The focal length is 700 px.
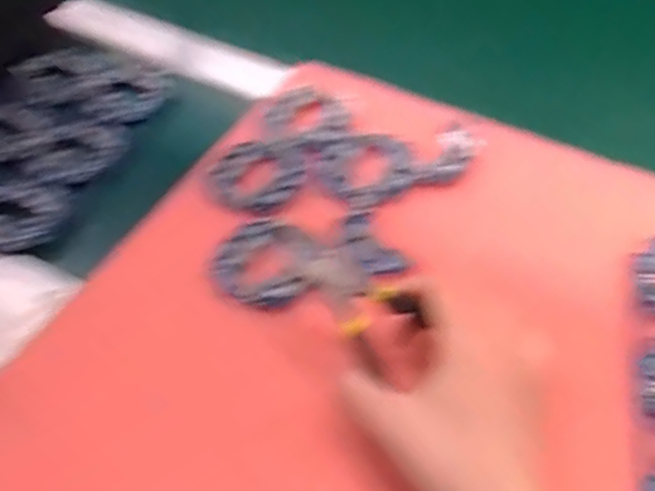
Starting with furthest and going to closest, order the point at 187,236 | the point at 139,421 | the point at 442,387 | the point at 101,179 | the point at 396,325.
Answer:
the point at 101,179 > the point at 187,236 > the point at 139,421 > the point at 396,325 > the point at 442,387

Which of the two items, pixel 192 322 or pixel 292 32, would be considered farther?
pixel 292 32

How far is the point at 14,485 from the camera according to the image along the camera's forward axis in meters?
0.397

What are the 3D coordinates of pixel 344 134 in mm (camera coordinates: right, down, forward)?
(13, -79, 502)

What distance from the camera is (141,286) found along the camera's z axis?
448mm

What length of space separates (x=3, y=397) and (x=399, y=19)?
1.141 m

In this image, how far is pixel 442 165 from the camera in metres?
0.474

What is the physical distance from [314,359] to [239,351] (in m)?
0.047

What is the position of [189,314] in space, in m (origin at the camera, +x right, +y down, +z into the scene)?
(-0.082, 0.042, 0.432)

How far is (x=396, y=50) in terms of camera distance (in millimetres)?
1419

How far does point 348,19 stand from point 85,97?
32.36 inches

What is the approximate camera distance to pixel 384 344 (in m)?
0.374

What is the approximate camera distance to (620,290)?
1.302ft

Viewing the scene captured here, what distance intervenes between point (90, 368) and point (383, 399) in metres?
0.190

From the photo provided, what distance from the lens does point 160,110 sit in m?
0.559

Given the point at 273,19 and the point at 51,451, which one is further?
the point at 273,19

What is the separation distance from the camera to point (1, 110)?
0.577 metres

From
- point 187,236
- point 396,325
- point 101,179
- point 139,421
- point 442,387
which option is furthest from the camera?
point 101,179

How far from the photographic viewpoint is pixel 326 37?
4.315 ft

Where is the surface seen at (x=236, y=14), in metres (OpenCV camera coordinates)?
(-0.135, -0.350, 1.105)

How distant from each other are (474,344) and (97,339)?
0.230 metres

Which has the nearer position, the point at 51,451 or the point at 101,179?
the point at 51,451

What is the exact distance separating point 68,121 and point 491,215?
12.92 inches
